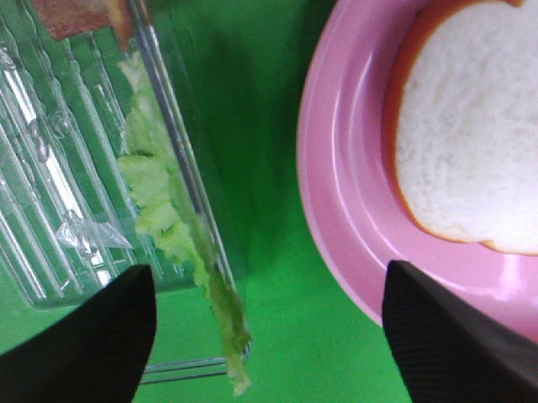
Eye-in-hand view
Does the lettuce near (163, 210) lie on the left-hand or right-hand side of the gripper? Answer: Confirmed: left.
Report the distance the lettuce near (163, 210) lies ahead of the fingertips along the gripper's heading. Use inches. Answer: 2.7 inches ahead.
